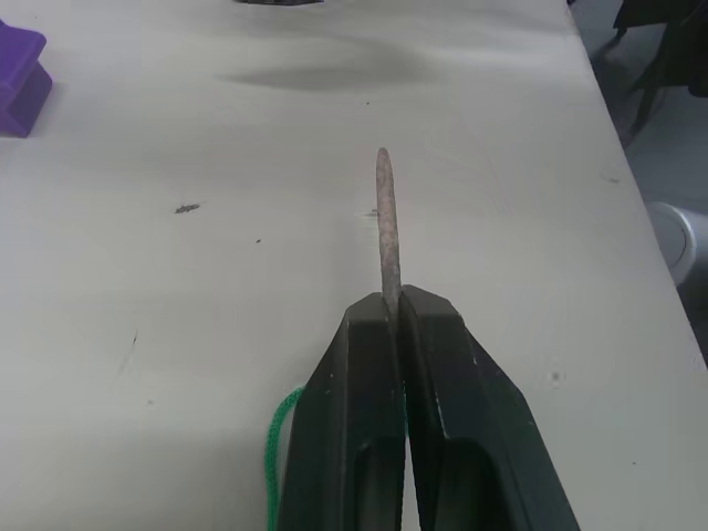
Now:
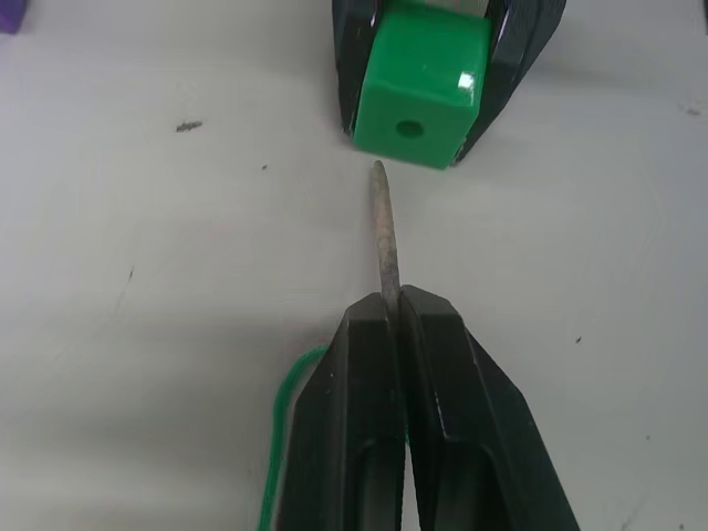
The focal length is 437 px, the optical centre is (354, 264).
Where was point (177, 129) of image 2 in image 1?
[176, 211]
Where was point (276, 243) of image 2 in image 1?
[273, 306]
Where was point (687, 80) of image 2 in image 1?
[604, 156]
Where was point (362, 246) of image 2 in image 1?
[352, 304]
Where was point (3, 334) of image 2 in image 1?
[3, 410]
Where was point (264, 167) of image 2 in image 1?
[259, 240]
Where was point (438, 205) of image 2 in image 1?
[416, 265]
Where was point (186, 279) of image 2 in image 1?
[190, 344]
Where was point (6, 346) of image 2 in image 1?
[5, 422]
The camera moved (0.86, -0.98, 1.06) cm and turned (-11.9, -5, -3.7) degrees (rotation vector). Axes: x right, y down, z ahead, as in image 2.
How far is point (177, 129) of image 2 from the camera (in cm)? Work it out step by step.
In image 1: (176, 211)
Lens distortion: small
Without the rotation = (176, 211) rotated by (11.9, 5, 3.7) degrees = (218, 108)
Parallax in x = 218 - 177 = 41 px
Pixels from centre = 218 - 354 = -136 px
Depth = (focal length * move right - pixels from centre * move ahead) / parallax = (437 * 0.86 - (-136) * 1.06) / 41 = (375.82 - (-144.16)) / 41 = 519.98 / 41 = 12.7 cm
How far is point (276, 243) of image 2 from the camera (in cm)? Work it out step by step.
In image 1: (273, 306)
Lens distortion: small
Without the rotation = (273, 306) rotated by (11.9, 5, 3.7) degrees = (312, 211)
Parallax in x = 312 - 276 = 36 px
Pixels from centre = 312 - 354 = -42 px
Depth = (focal length * move right - pixels from centre * move ahead) / parallax = (437 * 0.86 - (-42) * 1.06) / 36 = (375.82 - (-44.52)) / 36 = 420.34 / 36 = 11.7 cm
